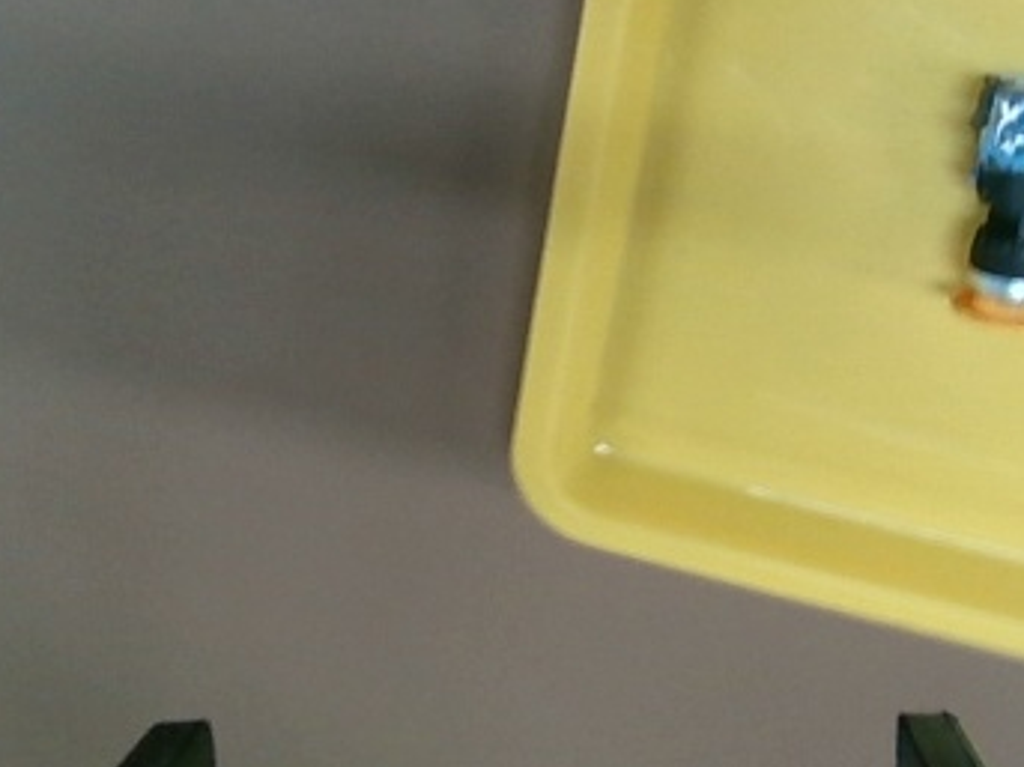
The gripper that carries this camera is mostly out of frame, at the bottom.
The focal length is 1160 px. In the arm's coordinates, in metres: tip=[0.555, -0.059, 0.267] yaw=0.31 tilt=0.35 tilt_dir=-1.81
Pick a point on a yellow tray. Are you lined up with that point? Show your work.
Yellow tray: at (762, 407)
Going straight down, the gripper lands at: (739, 181)
Gap right in the picture ≈ 0.011 m
Gap up in the picture ≈ -0.089 m
Picture right, in the arm's axes = (cos(yaw), sin(yaw)) = (cos(0.31), sin(0.31)) = (0.952, 0.305)
Picture up, in the arm's axes = (-sin(yaw), cos(yaw)) = (-0.305, 0.952)
Move = gap right × picture right + gap up × picture up = 0.011 × (0.952, 0.305) + (-0.089) × (-0.305, 0.952) = (0.038, -0.081) m
Goal = tip + move = (0.555, -0.059) + (0.038, -0.081) = (0.593, -0.140) m
Length of the move = √(0.038² + (-0.081)²) = 0.089 m
Lined up (within 0.02 m)? 0.089 ≥ 0.02, so no
